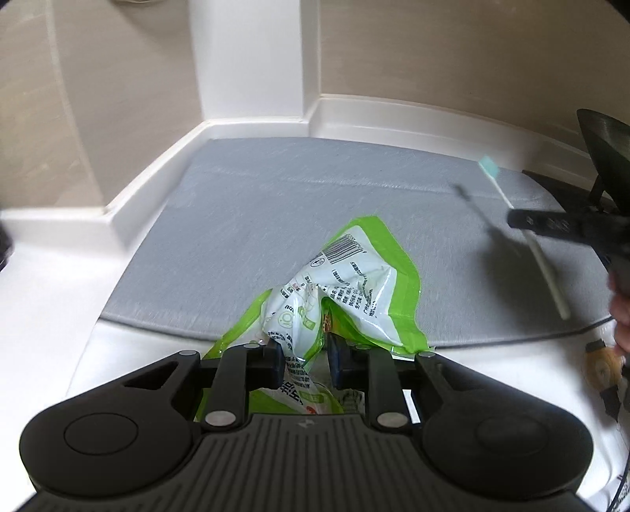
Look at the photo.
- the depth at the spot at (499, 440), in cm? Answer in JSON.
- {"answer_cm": 4.4}
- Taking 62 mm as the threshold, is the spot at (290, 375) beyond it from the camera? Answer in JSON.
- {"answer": true}
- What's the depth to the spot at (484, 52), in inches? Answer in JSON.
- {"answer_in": 12.8}
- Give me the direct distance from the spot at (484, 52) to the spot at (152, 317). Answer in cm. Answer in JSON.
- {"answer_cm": 58.1}
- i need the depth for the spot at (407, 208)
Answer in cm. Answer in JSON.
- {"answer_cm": 28.5}
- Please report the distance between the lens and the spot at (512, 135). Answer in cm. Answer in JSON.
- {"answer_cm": 40.2}
